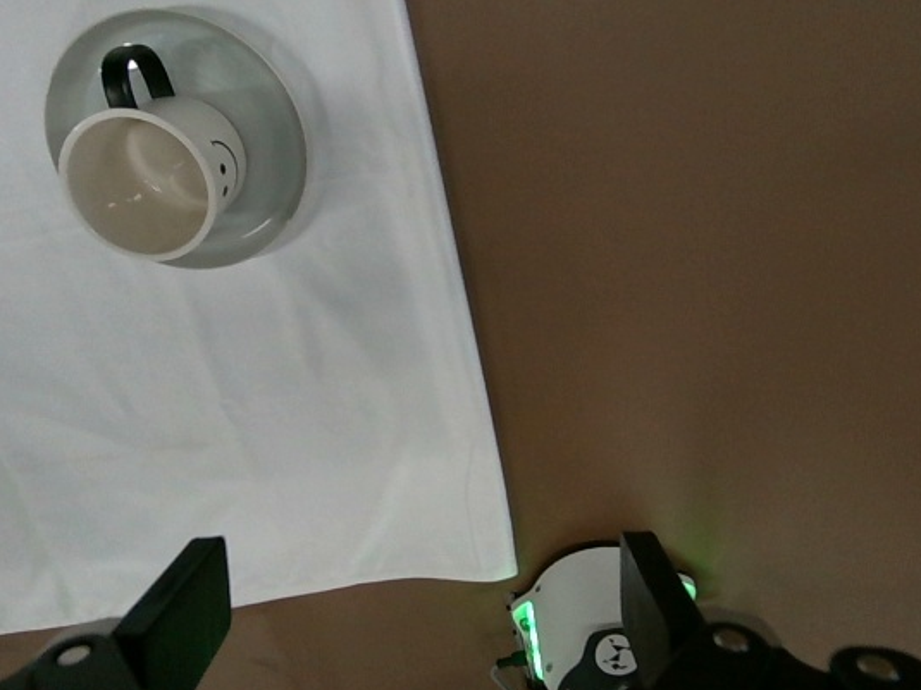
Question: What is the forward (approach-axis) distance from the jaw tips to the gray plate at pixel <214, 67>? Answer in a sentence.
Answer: Ignoring sideways offset, the gray plate at pixel <214, 67> is ahead of the fingertips along the gripper's axis by 0.318 metres.

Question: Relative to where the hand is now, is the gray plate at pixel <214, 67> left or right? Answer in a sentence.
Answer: In the photo, the gray plate at pixel <214, 67> is found to the left of the gripper.

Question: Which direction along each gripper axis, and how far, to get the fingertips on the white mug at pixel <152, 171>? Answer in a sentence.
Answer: Go 0.222 metres to the left, 0.119 metres up and 0.348 metres forward.

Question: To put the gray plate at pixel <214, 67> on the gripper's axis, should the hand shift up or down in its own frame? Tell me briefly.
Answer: The gripper should go up.

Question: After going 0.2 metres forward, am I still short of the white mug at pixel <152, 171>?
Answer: yep

